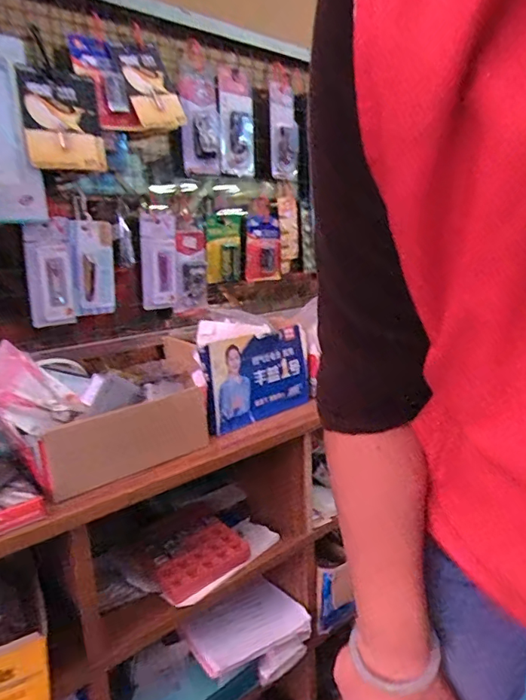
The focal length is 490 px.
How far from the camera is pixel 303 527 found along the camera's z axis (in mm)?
875

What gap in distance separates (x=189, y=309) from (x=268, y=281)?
0.646 ft

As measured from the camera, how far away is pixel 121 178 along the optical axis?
0.708 metres

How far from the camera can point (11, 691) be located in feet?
1.676

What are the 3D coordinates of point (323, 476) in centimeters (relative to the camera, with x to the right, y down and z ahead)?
(12.4, 25.8, 99.4)

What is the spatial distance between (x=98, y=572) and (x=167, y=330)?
1.232 feet

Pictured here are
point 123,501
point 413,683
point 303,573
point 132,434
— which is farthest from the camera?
point 303,573

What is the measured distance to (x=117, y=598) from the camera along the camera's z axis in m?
0.696

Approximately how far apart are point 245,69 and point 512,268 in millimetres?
805

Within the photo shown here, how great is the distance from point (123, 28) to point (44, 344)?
17.33 inches

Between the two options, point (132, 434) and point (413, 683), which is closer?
point (413, 683)

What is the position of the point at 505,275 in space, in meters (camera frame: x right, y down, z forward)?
(0.085, -0.026, 0.171)

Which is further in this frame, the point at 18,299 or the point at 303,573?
the point at 303,573

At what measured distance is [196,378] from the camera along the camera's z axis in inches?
27.94

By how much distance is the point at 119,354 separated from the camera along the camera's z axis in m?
0.735

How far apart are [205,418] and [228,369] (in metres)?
0.082

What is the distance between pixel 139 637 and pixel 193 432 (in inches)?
11.02

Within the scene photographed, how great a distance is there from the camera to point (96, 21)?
0.639 meters

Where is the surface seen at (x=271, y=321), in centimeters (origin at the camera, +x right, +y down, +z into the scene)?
(1.6, -5.3, 91.3)

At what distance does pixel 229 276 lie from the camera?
862 mm

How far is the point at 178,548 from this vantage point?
775mm

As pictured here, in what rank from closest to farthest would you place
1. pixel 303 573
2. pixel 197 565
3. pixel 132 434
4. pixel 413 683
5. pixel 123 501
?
pixel 413 683, pixel 123 501, pixel 132 434, pixel 197 565, pixel 303 573
